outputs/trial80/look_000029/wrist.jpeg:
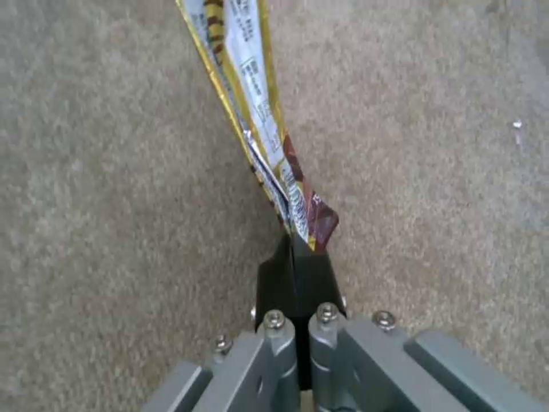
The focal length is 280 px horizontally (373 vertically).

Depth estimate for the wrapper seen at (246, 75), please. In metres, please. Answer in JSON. {"answer_m": 0.103}
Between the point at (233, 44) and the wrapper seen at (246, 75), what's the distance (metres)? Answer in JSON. {"answer_m": 0.009}
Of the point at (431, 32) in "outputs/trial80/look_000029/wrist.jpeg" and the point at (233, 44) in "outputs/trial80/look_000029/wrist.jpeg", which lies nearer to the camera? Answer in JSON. {"answer": "point at (233, 44) in \"outputs/trial80/look_000029/wrist.jpeg\""}
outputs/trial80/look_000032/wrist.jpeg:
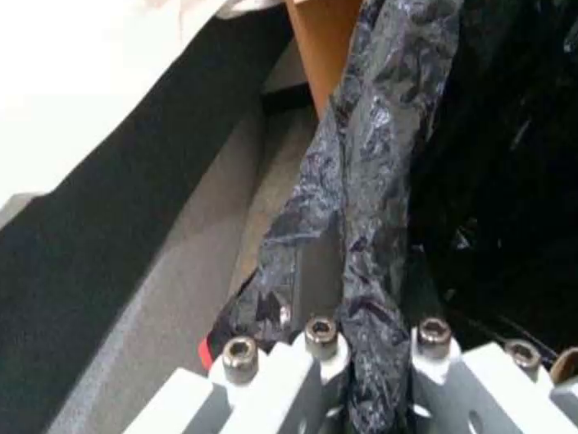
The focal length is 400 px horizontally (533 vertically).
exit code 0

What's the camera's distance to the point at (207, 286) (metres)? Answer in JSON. {"answer_m": 0.567}
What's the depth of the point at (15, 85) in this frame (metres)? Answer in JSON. {"answer_m": 0.285}
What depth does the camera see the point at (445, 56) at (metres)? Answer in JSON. {"answer_m": 0.115}
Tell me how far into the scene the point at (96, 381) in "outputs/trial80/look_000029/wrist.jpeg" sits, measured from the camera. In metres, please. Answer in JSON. {"answer_m": 0.124}
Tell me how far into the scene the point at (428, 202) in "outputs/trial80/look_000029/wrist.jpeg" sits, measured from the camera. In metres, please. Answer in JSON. {"answer_m": 0.203}
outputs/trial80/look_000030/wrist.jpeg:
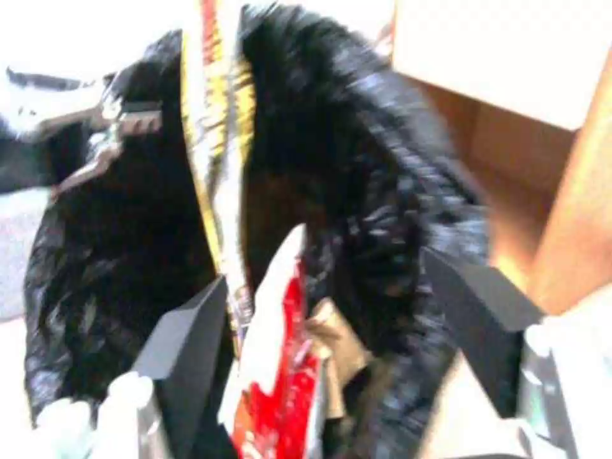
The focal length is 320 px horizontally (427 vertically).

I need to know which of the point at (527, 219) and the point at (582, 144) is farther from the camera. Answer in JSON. {"answer": "point at (527, 219)"}
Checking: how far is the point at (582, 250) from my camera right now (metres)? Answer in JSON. {"answer_m": 0.479}
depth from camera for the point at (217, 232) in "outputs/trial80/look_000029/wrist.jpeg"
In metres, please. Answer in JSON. {"answer_m": 0.158}
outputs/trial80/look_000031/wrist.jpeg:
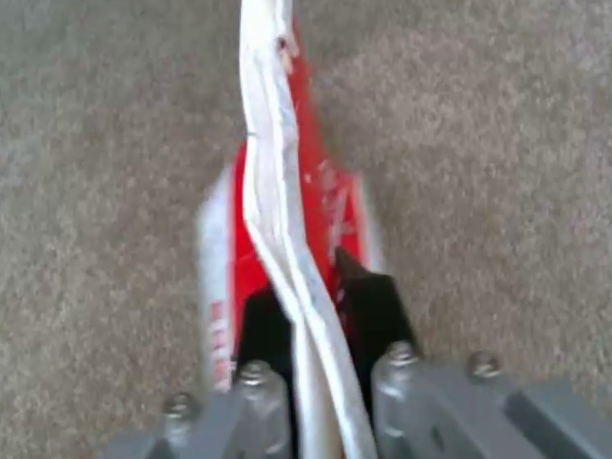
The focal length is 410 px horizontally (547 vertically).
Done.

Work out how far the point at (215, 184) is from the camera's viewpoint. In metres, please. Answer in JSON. {"answer_m": 0.187}
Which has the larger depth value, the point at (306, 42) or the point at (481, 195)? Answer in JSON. {"answer": "point at (306, 42)"}
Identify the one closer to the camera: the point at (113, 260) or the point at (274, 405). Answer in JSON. {"answer": "point at (274, 405)"}
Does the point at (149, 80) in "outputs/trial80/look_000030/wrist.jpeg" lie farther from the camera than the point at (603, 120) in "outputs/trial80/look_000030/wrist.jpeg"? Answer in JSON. {"answer": false}
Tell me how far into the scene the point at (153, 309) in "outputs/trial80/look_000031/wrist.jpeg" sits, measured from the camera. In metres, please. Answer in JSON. {"answer_m": 0.167}
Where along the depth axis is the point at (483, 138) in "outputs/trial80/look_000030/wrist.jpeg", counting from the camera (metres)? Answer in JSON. {"answer_m": 0.823}
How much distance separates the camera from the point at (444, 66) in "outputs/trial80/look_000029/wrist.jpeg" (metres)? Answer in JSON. {"answer_m": 0.253}
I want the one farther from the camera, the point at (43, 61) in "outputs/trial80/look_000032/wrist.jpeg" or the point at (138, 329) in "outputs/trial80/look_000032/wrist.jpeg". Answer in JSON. {"answer": "point at (138, 329) in \"outputs/trial80/look_000032/wrist.jpeg\""}
